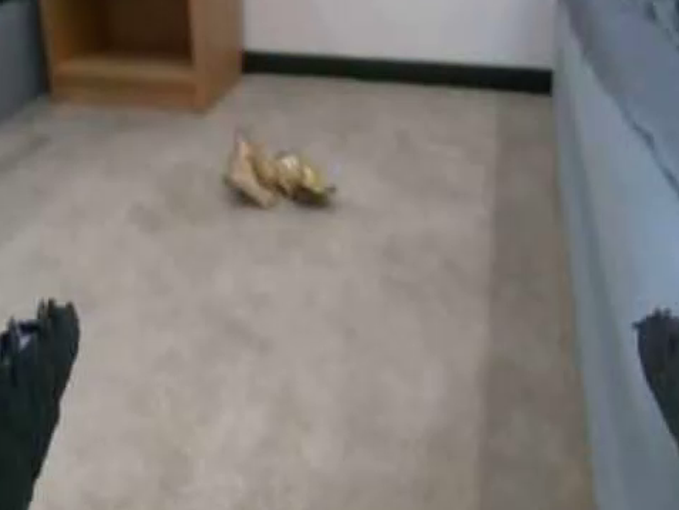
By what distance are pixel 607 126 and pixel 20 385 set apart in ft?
2.204

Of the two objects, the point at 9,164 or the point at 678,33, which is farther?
the point at 9,164

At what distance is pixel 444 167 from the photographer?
143.4 cm

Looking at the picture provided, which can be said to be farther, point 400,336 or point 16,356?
point 400,336

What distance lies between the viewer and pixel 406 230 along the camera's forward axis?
3.957ft

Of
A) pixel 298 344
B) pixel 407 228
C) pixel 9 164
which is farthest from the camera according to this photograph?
pixel 9 164

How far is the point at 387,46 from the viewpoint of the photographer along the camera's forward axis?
188.9cm

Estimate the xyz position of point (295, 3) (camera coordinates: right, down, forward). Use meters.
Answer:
(-0.122, -0.503, 1.904)

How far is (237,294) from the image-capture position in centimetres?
101.9

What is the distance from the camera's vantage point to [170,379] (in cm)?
85.1

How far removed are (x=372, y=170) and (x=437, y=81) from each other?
56.0 centimetres

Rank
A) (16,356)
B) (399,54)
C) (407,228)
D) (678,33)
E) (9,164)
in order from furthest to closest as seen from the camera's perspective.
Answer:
(399,54) > (9,164) > (407,228) > (678,33) > (16,356)

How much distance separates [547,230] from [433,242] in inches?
8.16

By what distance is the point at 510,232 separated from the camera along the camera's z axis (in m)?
1.204

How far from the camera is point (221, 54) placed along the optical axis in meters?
1.791

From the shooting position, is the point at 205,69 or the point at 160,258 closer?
the point at 160,258

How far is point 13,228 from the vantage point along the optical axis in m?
1.174

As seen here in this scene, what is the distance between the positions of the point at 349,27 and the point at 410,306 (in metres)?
1.028

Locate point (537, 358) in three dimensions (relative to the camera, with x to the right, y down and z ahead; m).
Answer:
(0.257, 0.102, 0.914)

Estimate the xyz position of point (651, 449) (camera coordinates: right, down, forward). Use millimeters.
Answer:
(192, 91, 431)

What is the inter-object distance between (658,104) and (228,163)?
0.975 metres

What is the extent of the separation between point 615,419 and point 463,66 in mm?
1369

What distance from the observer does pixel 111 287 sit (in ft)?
3.363
